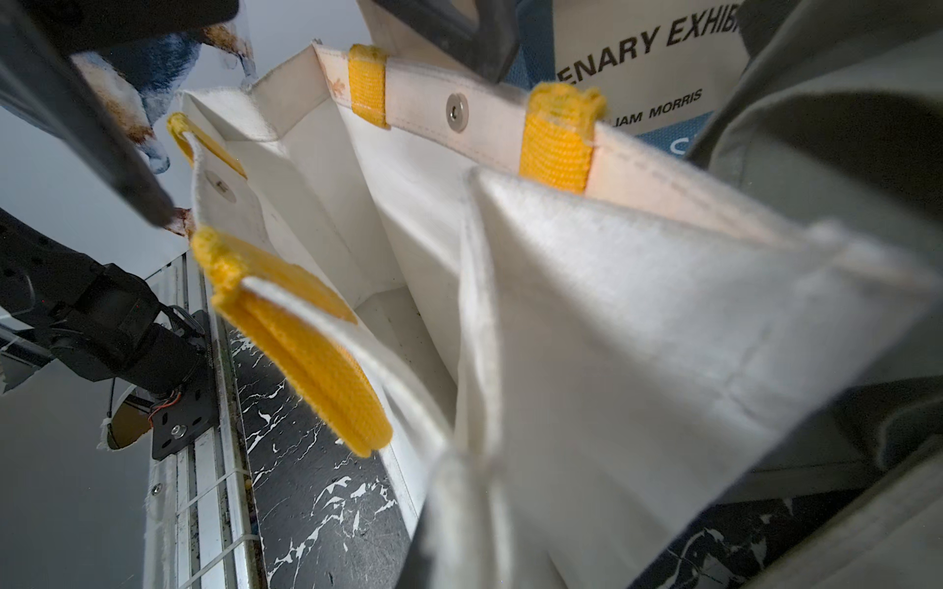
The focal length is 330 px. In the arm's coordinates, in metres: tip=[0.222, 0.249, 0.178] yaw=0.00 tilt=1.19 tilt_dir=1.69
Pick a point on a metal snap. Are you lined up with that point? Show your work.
Metal snap: pixel (457, 105)
Spot straight below the gripper: (528, 552)
Gap right in the image ≈ 0.012 m (measured in the arm's xy plane; from this camera angle, the point appears left of the landing spot)
Gap up in the image ≈ 0.124 m
Image right, in the arm's axes = (cos(yaw), sin(yaw)) = (cos(0.00), sin(0.00)) = (1.000, 0.000)
Image up, in the arm's axes = (-sin(yaw), cos(yaw)) = (0.000, 1.000)
Move = gap right × image right + gap up × image up = 0.012 × (1.000, 0.000) + 0.124 × (0.000, 1.000) = (0.012, 0.124) m
New position = tip + move = (0.222, 0.249) + (0.012, 0.124) = (0.234, 0.373) m
Length of the move = √(0.012² + 0.124²) = 0.125 m
Lined up (within 0.02 m)? 0.125 ≥ 0.02, so no
